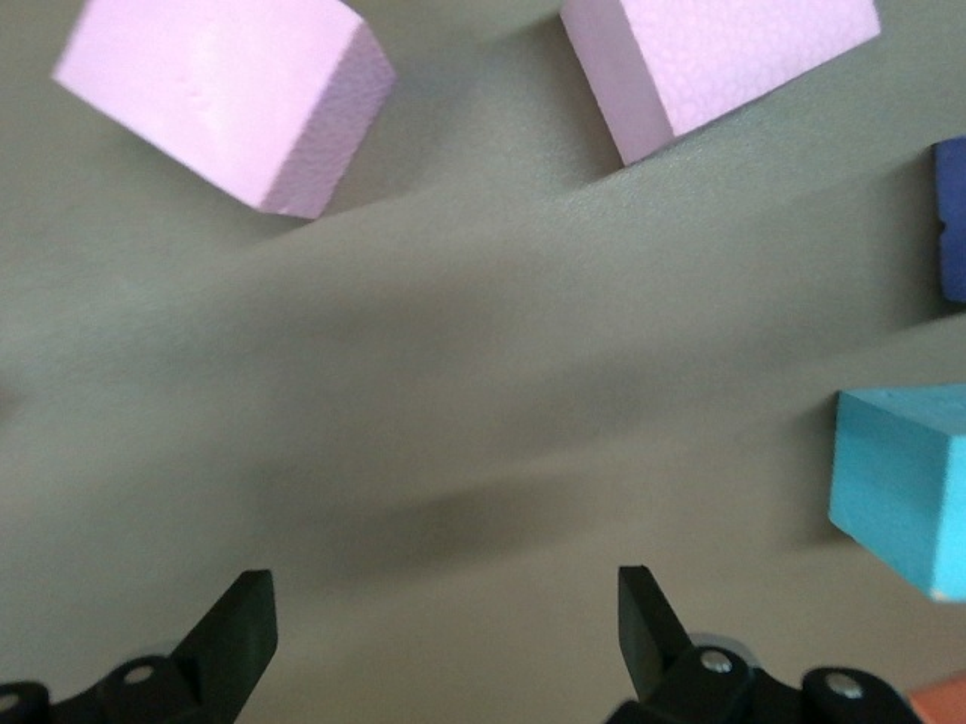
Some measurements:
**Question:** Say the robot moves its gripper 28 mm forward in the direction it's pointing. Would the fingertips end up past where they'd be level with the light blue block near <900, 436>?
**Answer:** no

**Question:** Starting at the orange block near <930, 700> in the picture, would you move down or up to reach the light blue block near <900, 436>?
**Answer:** up

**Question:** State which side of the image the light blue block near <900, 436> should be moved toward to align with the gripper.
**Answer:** left

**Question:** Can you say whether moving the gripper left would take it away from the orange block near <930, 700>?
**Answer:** yes

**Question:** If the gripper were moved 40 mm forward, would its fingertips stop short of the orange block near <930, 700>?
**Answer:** yes

